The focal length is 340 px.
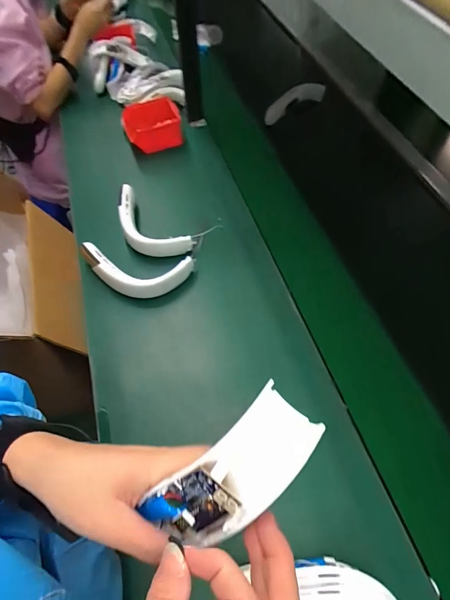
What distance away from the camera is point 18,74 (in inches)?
35.98

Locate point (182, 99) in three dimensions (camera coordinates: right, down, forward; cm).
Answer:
(-12.3, -54.8, 103.6)

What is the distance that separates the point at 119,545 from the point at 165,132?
3.086ft

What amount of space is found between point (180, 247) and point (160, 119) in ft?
1.446

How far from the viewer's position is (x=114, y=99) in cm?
109.5

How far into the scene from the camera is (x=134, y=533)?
7.43 inches

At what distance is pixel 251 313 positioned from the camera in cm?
75.3

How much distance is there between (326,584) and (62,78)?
1339 millimetres

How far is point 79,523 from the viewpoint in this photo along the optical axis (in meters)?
0.189

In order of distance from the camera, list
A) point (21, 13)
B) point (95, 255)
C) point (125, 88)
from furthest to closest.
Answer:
point (125, 88) > point (21, 13) > point (95, 255)

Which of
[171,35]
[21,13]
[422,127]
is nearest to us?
[21,13]

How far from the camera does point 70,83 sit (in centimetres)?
108.7

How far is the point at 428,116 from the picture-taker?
4.941 ft

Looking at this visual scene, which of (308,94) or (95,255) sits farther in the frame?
(308,94)

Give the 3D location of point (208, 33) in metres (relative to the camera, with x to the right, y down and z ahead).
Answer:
(-0.062, -0.883, 1.288)

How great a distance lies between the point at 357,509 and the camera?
0.723m

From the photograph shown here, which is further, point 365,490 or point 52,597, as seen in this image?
point 365,490

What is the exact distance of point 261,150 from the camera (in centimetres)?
94.5

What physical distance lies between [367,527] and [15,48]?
1345mm

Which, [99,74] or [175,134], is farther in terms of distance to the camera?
[99,74]

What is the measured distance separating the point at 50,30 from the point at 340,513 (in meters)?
1.650

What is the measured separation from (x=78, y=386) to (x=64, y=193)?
985mm

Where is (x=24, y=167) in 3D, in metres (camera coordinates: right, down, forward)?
(-0.730, -0.467, 1.292)
